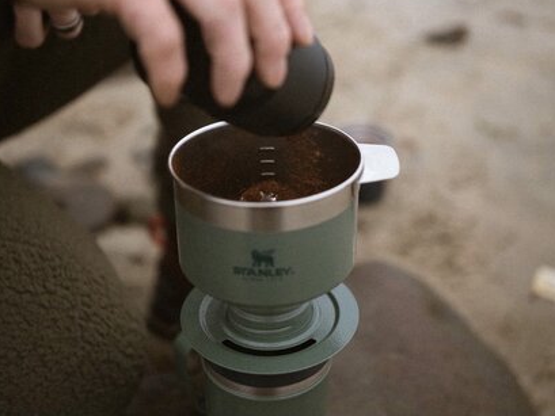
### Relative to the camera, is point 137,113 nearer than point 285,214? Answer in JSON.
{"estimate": false}

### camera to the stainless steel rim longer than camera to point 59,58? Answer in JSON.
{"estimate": false}

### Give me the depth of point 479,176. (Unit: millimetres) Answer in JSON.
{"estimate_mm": 1483}

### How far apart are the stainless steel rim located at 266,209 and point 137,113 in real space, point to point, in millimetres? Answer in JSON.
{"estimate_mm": 1053}

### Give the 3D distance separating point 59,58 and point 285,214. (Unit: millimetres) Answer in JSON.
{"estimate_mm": 289}

